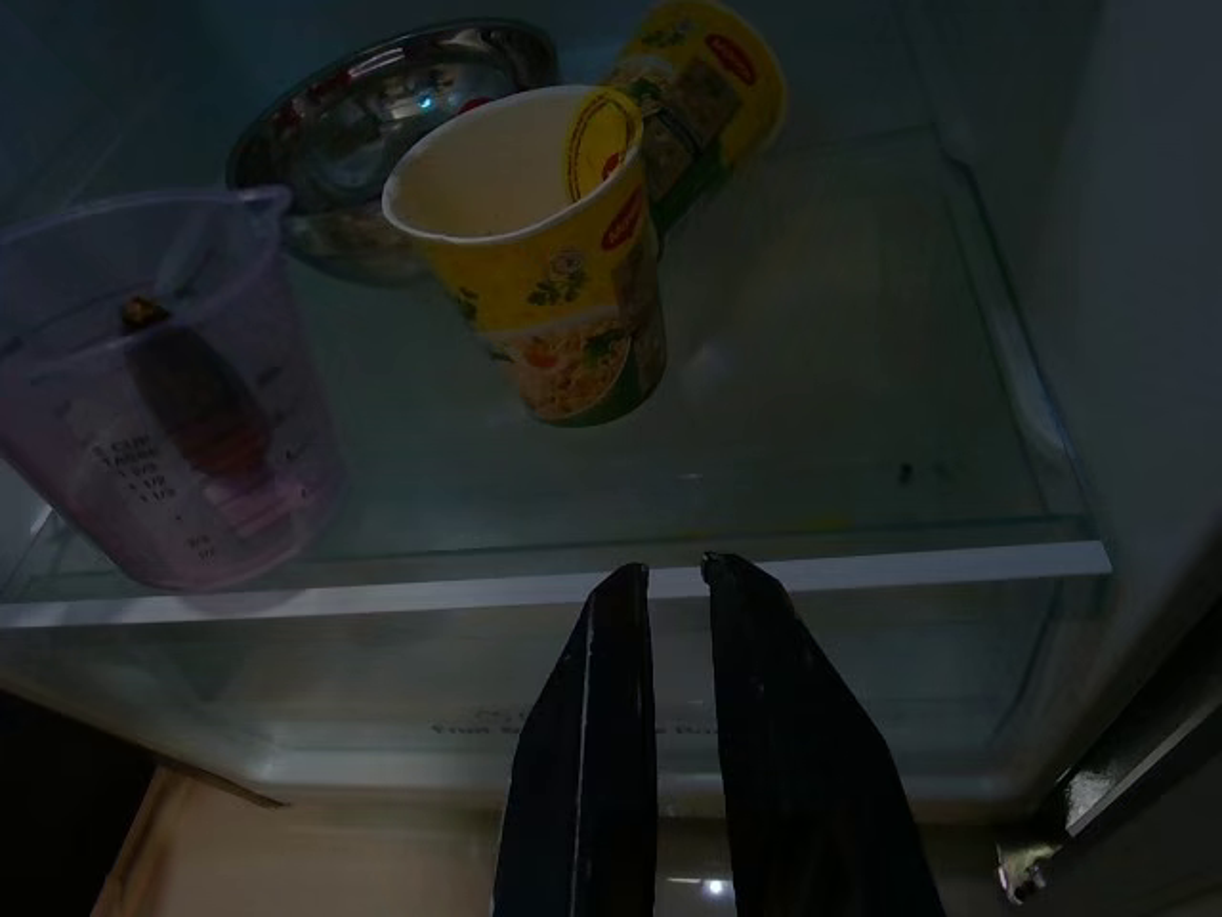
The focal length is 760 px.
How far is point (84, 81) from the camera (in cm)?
39.4
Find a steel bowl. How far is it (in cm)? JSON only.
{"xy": [329, 142], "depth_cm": 40.6}
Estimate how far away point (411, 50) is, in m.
0.42
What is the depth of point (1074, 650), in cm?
25.4
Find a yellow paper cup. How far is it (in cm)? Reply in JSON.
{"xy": [520, 199], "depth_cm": 29.2}
